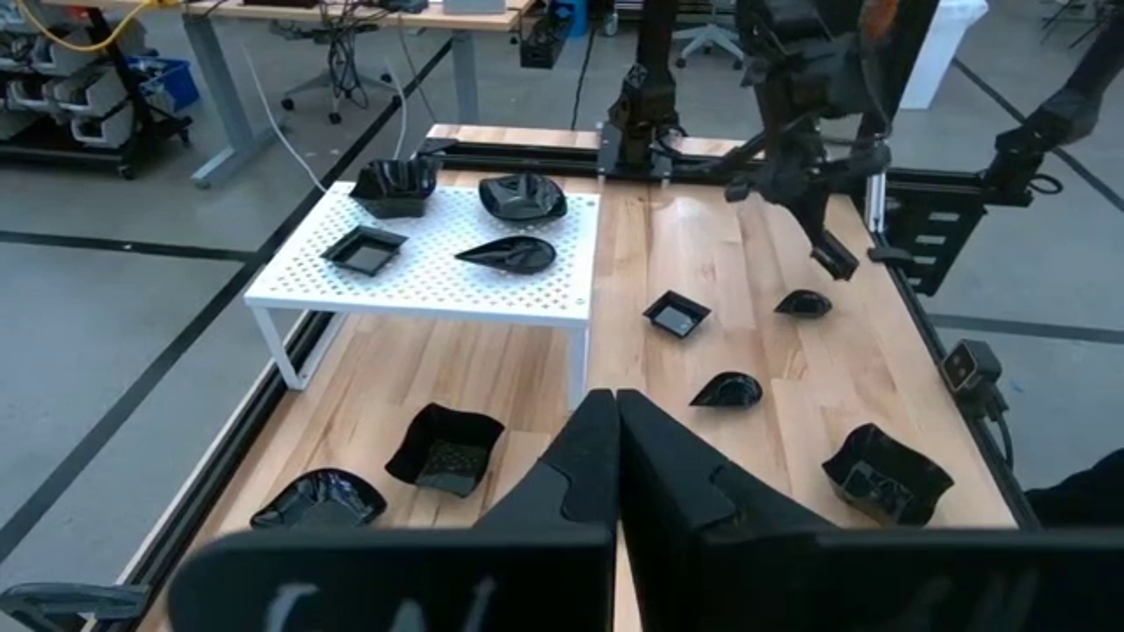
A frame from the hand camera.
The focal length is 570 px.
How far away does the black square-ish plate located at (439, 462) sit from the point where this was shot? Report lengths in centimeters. Its depth is about 52.5 centimeters.
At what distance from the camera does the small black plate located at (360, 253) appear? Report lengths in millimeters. 549 millimeters.
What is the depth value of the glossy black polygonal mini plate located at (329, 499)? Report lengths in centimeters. 48.5 centimeters or so.
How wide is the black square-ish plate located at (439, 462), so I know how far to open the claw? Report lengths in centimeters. Looks like 8.2 centimeters.
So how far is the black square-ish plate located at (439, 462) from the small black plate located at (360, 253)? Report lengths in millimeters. They're about 214 millimeters apart.
